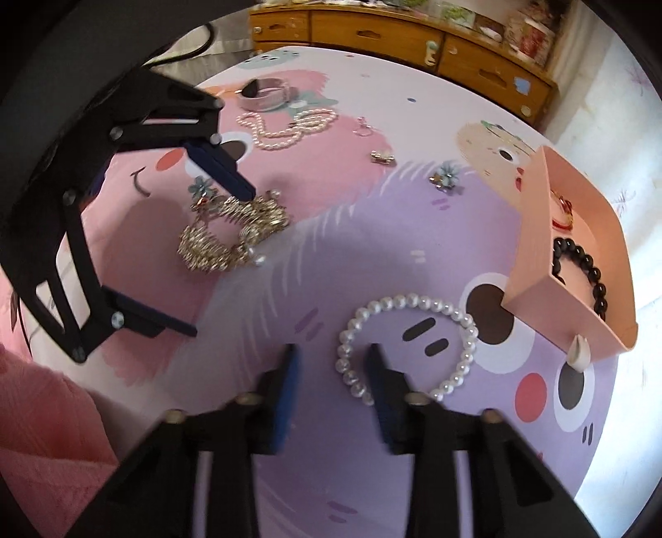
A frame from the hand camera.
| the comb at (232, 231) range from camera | 16cm |
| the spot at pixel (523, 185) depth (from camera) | 18cm |
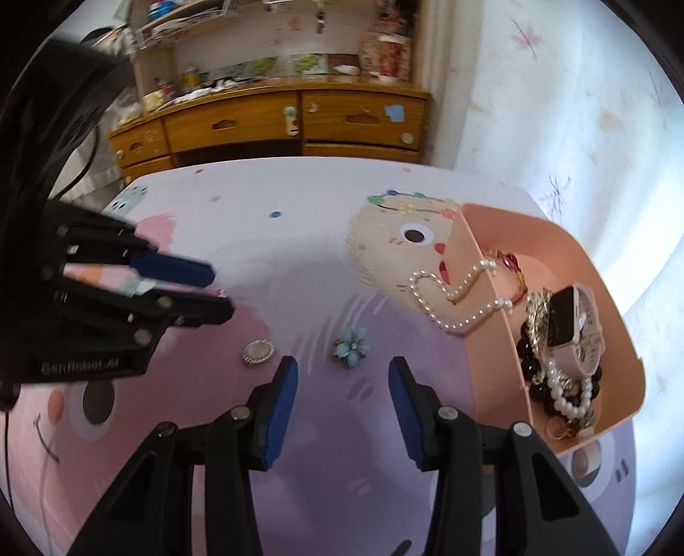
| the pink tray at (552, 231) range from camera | 18cm |
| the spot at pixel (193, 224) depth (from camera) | 23cm |
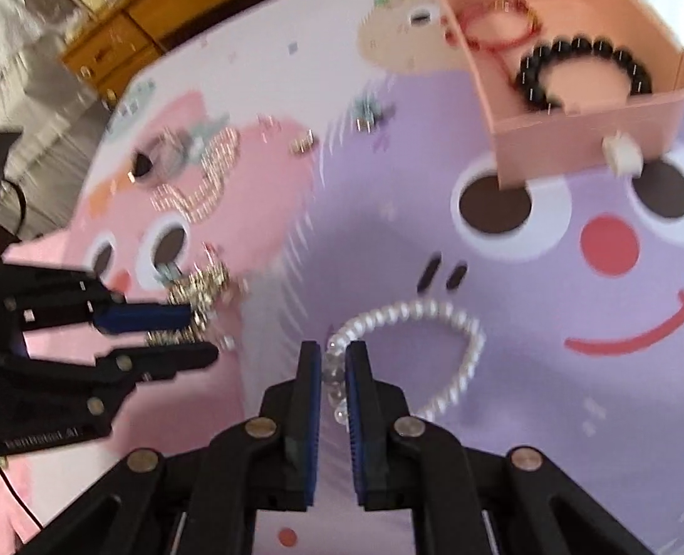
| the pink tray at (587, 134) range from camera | 15cm |
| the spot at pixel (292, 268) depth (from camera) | 23cm |
